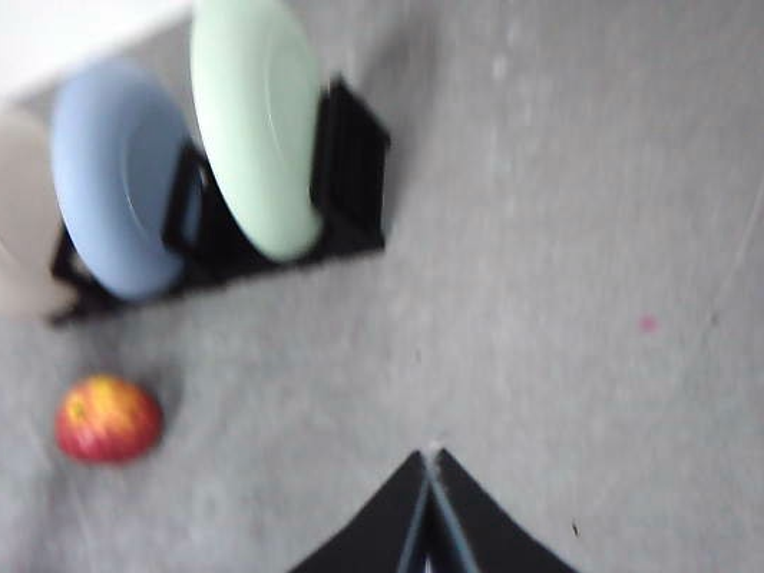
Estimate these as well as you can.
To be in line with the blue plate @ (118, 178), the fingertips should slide 224 millimeters left.
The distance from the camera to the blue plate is 464 millimeters.
